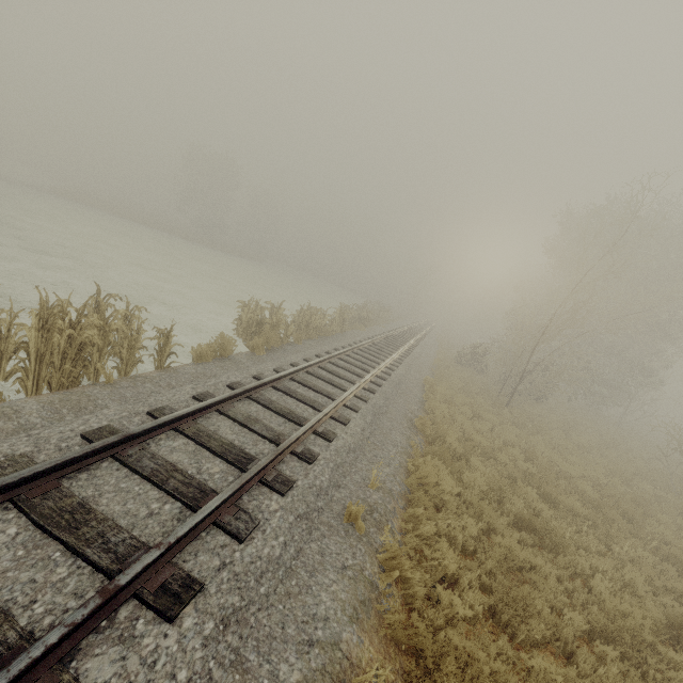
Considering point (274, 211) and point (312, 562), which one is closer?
point (312, 562)

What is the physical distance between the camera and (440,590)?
14.6 ft

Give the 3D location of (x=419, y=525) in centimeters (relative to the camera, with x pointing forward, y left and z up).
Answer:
(564, -130, -304)

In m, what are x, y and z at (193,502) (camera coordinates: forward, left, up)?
(3.95, 1.71, -1.86)

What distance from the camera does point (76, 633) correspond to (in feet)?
8.00

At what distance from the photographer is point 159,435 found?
4.90 metres

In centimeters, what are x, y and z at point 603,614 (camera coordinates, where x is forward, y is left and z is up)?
(521, -400, -416)

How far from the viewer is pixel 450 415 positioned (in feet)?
40.7

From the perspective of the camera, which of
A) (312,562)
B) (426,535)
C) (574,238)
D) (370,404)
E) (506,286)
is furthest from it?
(506,286)

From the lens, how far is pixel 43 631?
8.03 feet

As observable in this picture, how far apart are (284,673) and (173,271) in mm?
22532

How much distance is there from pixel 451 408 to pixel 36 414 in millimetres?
11515

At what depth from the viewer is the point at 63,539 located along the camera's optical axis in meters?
3.03

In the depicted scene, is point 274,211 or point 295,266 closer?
point 274,211

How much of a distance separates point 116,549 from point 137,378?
4.12 m

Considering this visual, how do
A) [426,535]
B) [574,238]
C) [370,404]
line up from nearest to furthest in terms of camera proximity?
[426,535], [370,404], [574,238]

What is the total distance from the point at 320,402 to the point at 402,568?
4143mm

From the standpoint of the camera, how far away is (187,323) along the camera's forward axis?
1298 cm

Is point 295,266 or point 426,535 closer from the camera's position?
point 426,535

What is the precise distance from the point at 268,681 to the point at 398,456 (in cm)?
503
